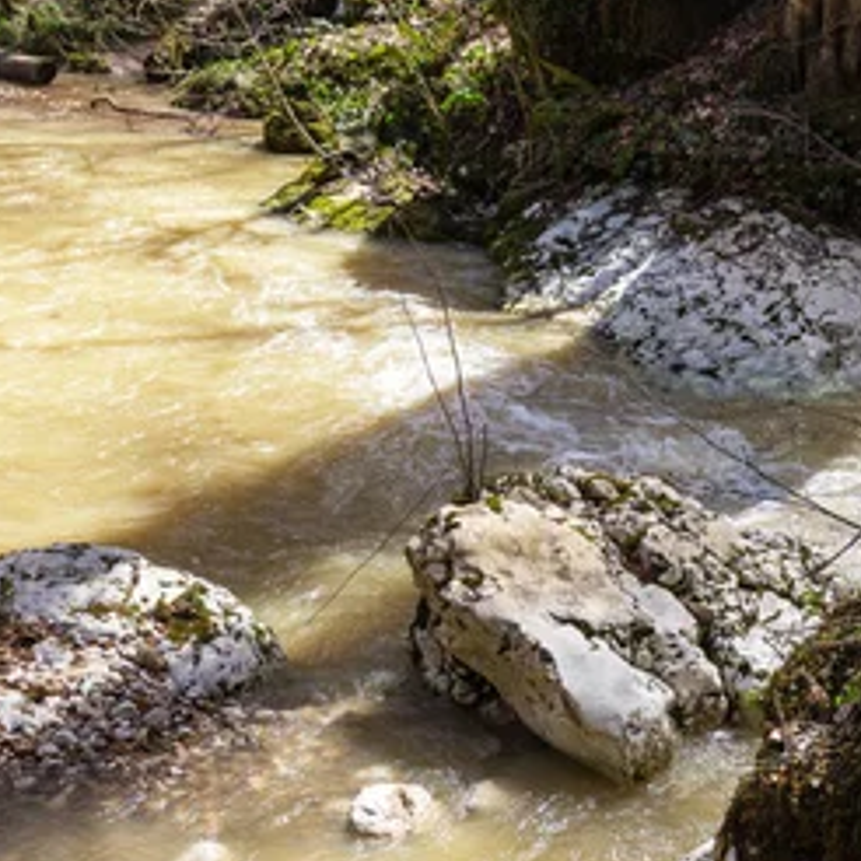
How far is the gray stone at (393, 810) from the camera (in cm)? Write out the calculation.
Edge pixels: (347, 810), (440, 810)
Real span ≈ 29.9 cm
Span in pixels = 440 - 347 = 93 px
Focal length ≈ 1460 px
Depth = focal length · real span / span in pixels = 1460 · 29.9 / 93 = 469.4 cm
